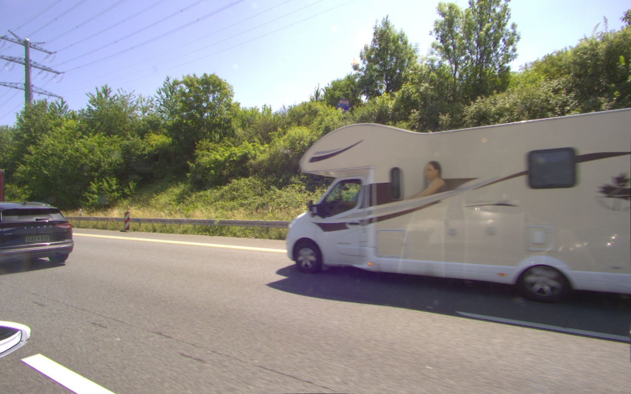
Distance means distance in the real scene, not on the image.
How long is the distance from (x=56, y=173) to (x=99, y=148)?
4.28 meters

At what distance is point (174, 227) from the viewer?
1863cm

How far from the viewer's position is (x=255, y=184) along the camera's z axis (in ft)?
72.6

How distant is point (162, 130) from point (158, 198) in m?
13.4

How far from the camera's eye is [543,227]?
491cm

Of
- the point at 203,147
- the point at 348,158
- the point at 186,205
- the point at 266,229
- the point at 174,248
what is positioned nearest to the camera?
the point at 348,158

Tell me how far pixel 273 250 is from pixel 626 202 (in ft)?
28.7

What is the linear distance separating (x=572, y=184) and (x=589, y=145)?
570 millimetres

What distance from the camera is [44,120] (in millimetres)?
42667

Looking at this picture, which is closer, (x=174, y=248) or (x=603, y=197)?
(x=603, y=197)

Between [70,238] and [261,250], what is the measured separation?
5.22m

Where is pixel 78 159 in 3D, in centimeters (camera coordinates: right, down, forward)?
(-2201, -389, 2989)

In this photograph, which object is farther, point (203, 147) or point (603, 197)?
point (203, 147)

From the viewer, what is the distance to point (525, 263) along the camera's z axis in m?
5.01

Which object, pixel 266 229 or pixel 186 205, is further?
pixel 186 205

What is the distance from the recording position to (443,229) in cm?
560

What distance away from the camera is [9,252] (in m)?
7.16

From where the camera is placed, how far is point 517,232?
16.6ft

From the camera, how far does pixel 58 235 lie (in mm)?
8012

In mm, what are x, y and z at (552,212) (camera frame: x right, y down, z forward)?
(3567, 134, 4856)

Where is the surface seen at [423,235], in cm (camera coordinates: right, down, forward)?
(192, 57, 577)

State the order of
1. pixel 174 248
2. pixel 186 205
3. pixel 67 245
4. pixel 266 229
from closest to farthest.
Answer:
1. pixel 67 245
2. pixel 174 248
3. pixel 266 229
4. pixel 186 205

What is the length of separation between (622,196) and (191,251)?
10.6 m
